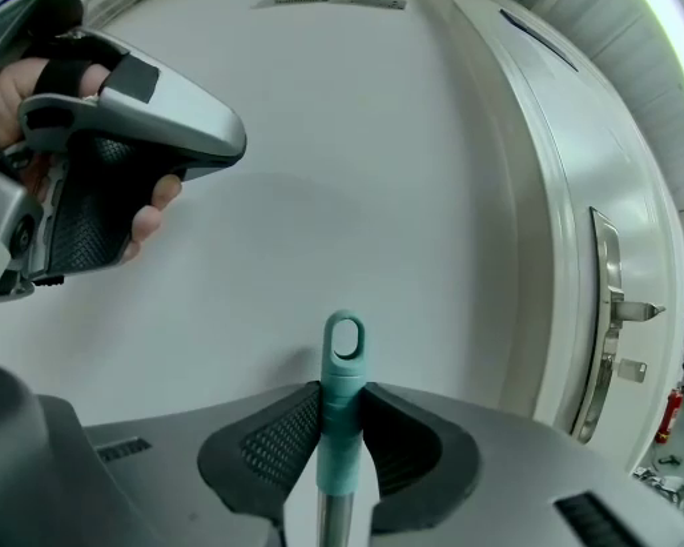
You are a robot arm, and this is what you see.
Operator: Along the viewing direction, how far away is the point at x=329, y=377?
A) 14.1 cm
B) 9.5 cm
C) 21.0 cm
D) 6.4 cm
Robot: B
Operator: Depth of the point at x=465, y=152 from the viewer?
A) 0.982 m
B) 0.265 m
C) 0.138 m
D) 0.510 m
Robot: C
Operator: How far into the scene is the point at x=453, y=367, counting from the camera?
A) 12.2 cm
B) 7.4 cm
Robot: A
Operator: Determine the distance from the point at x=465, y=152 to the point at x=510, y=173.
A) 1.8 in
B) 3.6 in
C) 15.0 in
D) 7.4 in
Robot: A
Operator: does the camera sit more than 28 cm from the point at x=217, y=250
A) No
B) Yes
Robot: A
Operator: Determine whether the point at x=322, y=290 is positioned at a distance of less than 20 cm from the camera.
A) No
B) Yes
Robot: B
